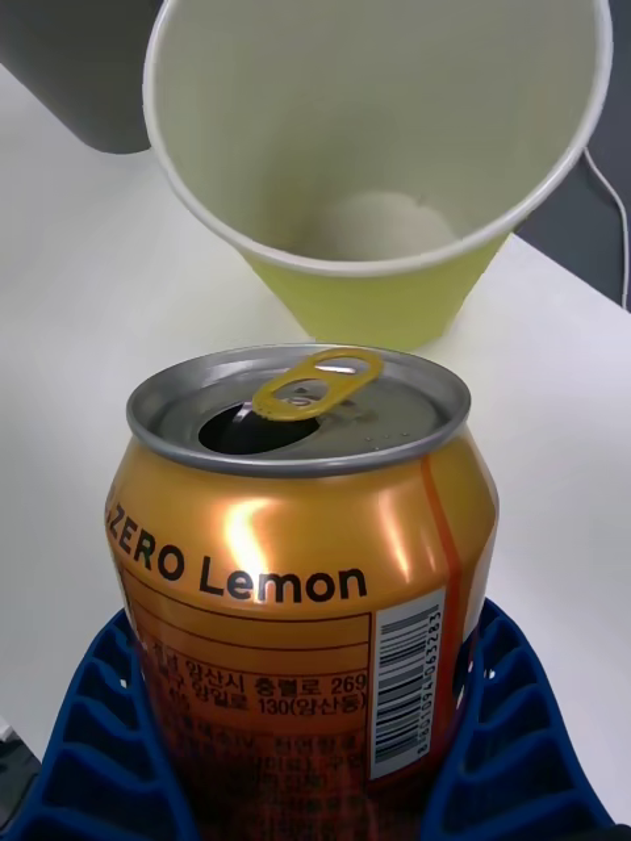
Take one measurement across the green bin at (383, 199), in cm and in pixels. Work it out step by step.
Physical size ≈ 17.3 cm
Opposite edges: (167, 174), (565, 174)
Size in pixels = 565 − 167 = 398 px
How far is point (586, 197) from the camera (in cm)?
107.6
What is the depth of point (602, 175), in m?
1.070
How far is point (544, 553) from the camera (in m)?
0.401
